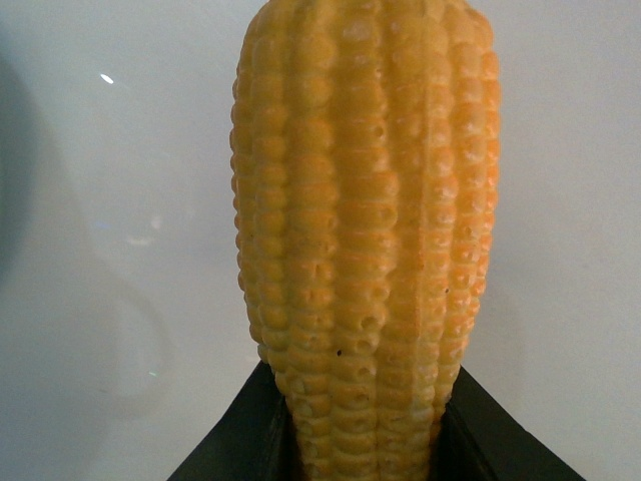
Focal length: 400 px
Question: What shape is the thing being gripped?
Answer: Long and rounded, narrowing toward the gripper

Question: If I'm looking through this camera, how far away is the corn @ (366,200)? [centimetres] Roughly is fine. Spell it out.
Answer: six centimetres

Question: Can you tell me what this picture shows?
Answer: A yellow-orange ear of corn is held up close to the camera between dark gripper fingers, with a pale, blurry background behind it.

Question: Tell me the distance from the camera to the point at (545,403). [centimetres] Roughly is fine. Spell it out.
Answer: nineteen centimetres

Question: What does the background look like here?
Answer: It is a smooth, pale greyish-white surface that is out of focus.

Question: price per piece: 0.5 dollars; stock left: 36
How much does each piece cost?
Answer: Each piece costs 0.5 dollars.

